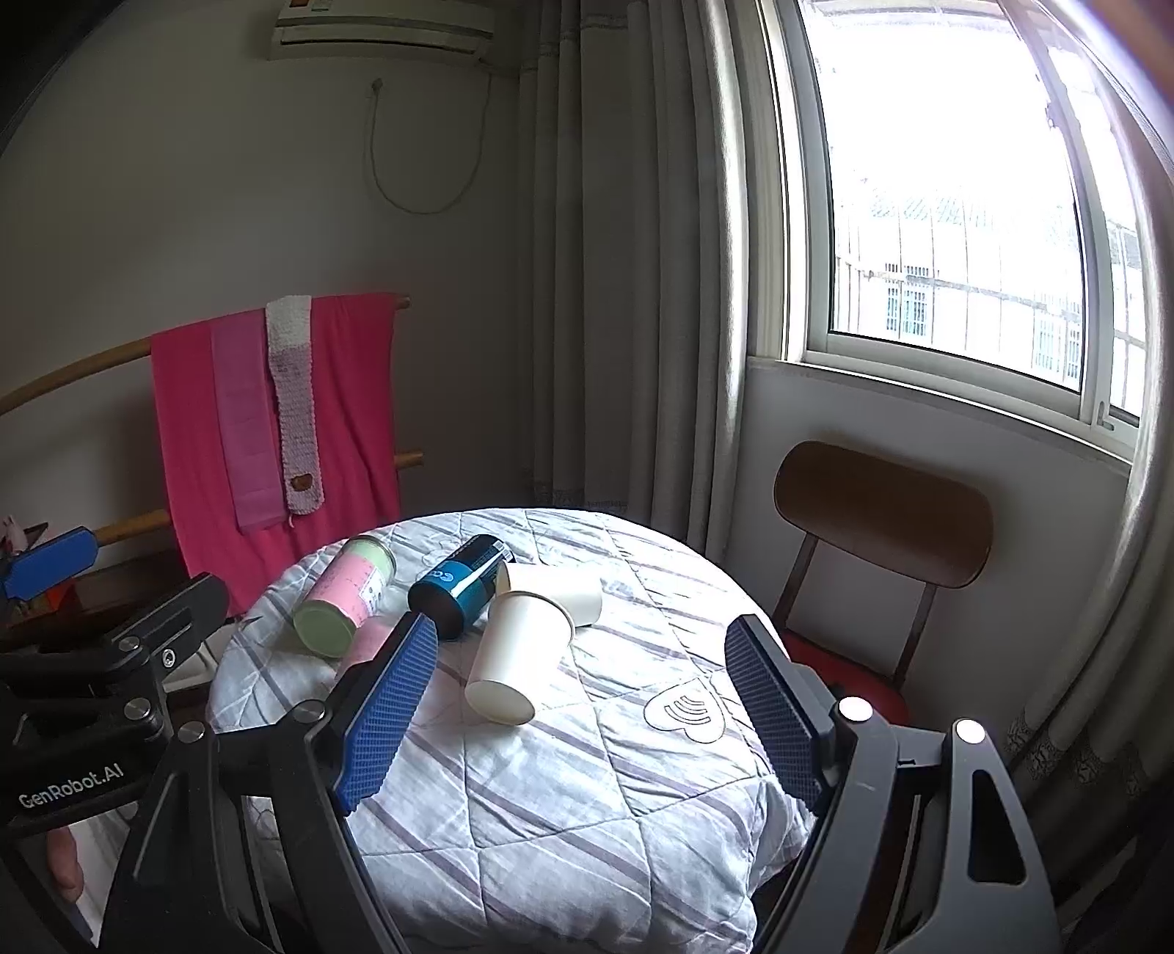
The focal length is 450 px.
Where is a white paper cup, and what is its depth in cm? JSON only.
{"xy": [527, 630], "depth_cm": 32.4}
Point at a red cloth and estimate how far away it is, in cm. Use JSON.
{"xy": [348, 326], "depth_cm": 103.2}
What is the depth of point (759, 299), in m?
0.861
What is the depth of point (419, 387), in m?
1.445
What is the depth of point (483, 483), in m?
1.667
